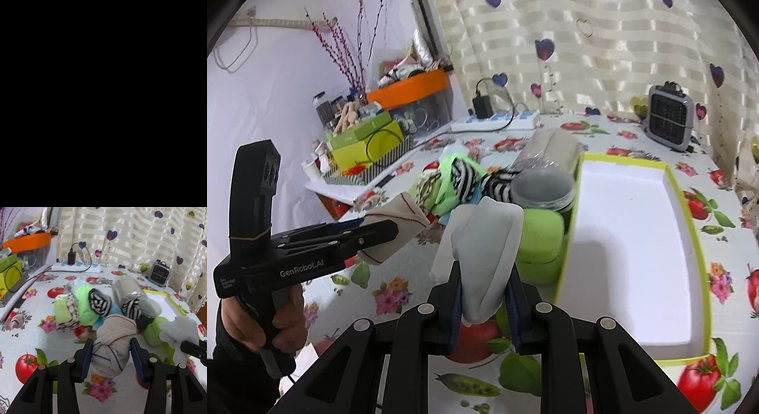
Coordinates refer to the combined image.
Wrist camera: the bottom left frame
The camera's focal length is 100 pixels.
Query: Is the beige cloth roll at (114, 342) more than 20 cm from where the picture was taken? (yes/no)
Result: No
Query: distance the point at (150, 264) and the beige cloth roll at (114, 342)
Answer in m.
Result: 0.676 m
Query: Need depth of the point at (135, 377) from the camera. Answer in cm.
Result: 15.6 cm
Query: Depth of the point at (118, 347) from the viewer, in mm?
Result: 98 mm
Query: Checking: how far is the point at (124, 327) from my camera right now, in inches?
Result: 4.8 in
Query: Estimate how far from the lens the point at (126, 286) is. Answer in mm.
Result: 294 mm
